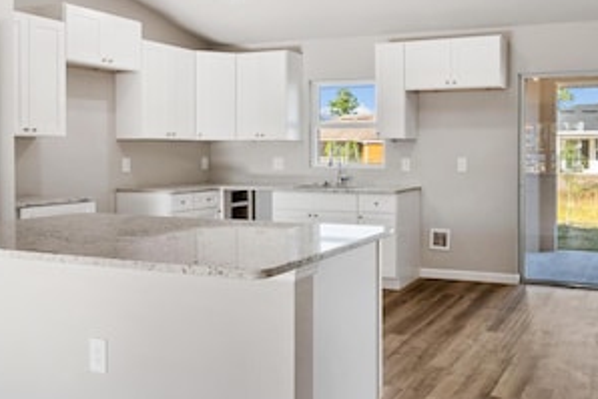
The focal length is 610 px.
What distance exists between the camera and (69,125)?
217 inches

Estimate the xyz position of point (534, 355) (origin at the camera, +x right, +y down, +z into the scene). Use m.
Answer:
(1.42, 0.94, 3.55)

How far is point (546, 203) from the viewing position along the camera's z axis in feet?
17.8

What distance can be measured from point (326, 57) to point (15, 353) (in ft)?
13.7

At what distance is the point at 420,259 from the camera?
5881mm

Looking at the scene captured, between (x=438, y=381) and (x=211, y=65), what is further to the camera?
(x=211, y=65)

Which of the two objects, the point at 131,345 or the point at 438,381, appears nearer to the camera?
the point at 131,345

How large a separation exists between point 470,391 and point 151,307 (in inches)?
65.5

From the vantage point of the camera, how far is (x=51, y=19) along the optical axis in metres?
4.92

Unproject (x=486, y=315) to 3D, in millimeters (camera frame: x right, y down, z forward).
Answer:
(1406, 869, 4461)

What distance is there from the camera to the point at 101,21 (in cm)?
523

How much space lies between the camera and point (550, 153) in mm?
5355

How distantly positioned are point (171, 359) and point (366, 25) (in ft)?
13.5

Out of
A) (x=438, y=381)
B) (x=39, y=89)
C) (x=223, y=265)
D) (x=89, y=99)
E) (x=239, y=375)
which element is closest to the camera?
(x=223, y=265)

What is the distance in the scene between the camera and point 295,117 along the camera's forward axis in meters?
6.25

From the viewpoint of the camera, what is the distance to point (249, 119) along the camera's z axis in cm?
624

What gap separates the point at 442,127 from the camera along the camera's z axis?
5678 mm

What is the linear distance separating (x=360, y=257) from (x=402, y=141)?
3.45m

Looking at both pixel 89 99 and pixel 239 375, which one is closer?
pixel 239 375

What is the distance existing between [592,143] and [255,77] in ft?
10.8

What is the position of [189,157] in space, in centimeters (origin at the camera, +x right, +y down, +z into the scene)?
(-110, -46, 683)

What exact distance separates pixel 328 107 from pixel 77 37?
7.71 feet

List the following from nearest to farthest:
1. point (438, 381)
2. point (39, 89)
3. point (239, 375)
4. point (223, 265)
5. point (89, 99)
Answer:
point (223, 265) → point (239, 375) → point (438, 381) → point (39, 89) → point (89, 99)
